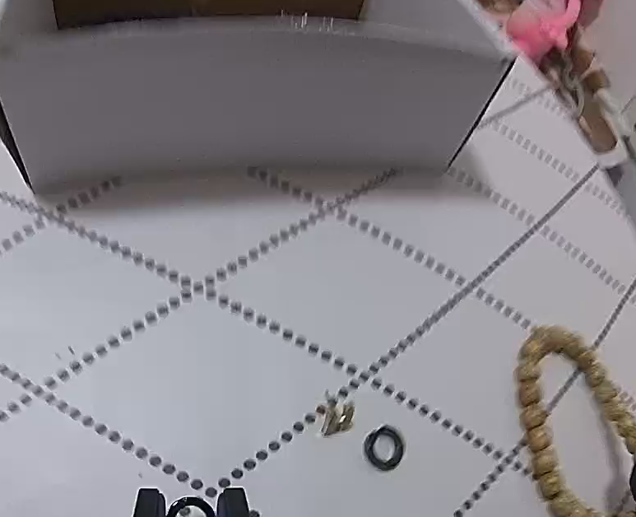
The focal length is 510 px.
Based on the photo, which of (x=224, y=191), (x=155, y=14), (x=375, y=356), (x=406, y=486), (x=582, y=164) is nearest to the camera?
(x=406, y=486)

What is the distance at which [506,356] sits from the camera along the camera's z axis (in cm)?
18.9

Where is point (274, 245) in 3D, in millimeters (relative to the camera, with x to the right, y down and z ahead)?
(-16, -5, 186)

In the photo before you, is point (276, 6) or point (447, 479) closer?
point (447, 479)

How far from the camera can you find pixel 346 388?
0.539ft

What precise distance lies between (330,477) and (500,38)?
0.173 m

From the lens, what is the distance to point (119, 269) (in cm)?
16.6

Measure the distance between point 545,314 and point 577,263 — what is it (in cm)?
4.4

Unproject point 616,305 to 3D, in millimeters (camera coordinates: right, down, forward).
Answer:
(153, 14, 224)

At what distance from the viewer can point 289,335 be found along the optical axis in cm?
16.8

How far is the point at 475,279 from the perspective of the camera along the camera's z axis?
20.3 cm

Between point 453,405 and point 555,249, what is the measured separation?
10.6 centimetres

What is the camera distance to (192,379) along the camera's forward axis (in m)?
0.152

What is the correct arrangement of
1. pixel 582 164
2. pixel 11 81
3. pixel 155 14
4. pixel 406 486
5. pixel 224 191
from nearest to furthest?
pixel 11 81, pixel 406 486, pixel 224 191, pixel 155 14, pixel 582 164

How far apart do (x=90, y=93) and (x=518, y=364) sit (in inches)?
7.16

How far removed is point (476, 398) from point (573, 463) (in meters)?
0.054

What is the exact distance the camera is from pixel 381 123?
0.638ft

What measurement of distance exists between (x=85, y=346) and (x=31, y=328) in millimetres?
21

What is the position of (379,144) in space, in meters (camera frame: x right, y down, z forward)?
(0.027, -0.047, 0.205)

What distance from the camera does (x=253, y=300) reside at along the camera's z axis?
172mm

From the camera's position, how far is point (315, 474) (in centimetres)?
14.6

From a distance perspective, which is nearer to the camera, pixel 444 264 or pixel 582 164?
pixel 444 264

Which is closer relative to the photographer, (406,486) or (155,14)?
(406,486)
